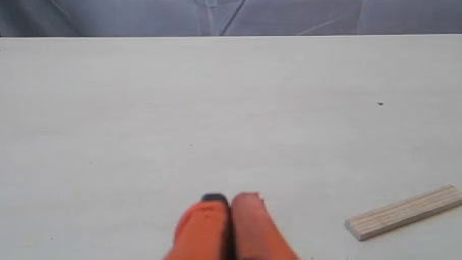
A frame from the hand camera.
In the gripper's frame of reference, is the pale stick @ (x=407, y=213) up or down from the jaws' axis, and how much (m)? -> down 0.155
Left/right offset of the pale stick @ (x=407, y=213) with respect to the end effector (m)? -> right 0.141
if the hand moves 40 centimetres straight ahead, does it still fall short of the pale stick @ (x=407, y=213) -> no
